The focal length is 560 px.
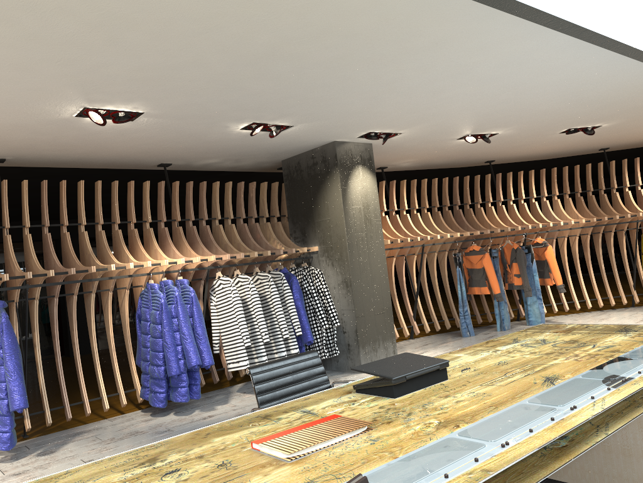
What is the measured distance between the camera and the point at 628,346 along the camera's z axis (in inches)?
108

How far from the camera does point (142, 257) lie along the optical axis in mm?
6168

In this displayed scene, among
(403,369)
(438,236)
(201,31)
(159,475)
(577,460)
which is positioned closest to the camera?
(159,475)

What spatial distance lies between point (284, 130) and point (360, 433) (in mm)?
4445

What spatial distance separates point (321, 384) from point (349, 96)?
283 centimetres

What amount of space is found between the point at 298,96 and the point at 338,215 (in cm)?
219

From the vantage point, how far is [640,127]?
822 cm

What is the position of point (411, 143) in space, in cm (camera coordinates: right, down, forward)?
(119, -117, 737)

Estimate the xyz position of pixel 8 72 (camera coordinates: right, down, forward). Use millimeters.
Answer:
(-2013, -1023, 3581)

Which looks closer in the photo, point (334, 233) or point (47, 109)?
point (47, 109)

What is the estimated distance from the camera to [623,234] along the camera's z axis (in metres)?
9.47

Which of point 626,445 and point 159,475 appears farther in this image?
point 626,445

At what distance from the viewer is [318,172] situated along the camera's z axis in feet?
22.8

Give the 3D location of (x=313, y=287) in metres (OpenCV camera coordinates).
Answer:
(-0.09, 0.65, 6.57)

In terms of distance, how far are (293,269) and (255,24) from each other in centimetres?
393

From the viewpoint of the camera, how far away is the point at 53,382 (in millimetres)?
8655

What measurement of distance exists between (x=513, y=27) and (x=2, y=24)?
10.3ft

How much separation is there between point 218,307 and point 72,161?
230 cm

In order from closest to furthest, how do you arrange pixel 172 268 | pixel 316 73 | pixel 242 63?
1. pixel 242 63
2. pixel 316 73
3. pixel 172 268

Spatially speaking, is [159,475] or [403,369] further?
[403,369]

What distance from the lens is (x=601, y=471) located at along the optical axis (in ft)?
8.99

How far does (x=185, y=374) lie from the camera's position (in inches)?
216

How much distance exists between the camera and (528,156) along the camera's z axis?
9.79 meters
